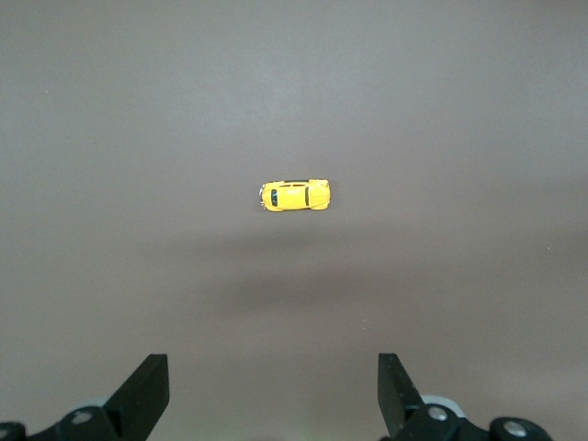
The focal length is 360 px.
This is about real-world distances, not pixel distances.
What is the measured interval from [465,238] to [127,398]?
1.908ft

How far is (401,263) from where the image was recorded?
59.5 cm

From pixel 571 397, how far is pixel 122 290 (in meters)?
0.839

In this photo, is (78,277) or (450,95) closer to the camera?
(450,95)

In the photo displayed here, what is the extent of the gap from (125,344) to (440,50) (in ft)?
2.271

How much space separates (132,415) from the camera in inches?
4.69

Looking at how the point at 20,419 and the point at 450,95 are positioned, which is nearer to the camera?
the point at 450,95

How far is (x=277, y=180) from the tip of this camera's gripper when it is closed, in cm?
41.4

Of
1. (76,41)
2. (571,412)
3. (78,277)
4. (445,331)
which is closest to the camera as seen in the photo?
(76,41)

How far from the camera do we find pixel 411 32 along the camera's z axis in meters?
0.516

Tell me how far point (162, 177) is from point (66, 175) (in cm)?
14.5

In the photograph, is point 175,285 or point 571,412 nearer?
point 175,285

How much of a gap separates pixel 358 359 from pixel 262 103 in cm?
46.2

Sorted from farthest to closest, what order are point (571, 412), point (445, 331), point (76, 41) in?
point (571, 412), point (445, 331), point (76, 41)

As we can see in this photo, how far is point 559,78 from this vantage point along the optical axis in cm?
54.0

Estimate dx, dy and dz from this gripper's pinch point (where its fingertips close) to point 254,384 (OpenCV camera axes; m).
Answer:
(-0.066, 0.223, 0.468)

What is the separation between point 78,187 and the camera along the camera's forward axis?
0.545m

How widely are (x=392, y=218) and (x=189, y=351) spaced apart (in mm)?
412

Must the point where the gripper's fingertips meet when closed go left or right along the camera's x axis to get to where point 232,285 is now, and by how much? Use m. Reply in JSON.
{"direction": "left", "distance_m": 0.096}

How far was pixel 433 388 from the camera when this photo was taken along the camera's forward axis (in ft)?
2.131

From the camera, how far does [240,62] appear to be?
0.516 meters

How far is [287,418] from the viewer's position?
0.651m

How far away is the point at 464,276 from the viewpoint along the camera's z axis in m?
0.604

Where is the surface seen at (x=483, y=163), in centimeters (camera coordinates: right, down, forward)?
(29.7, -9.6, 56.3)

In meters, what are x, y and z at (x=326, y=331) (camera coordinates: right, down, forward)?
(0.051, 0.185, 0.616)

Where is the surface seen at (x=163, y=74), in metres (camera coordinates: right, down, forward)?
(-0.195, -0.218, 0.515)

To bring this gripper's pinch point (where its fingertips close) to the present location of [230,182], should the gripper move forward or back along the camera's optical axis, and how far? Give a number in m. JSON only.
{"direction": "forward", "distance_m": 0.389}
